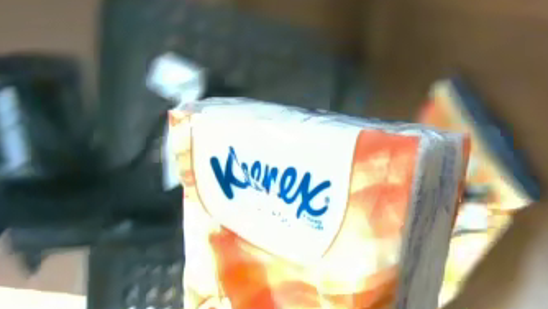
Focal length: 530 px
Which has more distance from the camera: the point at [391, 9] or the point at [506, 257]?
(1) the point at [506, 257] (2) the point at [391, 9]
(2) the point at [391, 9]

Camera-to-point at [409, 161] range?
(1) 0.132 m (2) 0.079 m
(2) 0.079 m

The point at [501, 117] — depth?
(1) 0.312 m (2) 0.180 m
(1) 0.312 m

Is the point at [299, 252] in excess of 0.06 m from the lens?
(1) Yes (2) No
(1) Yes

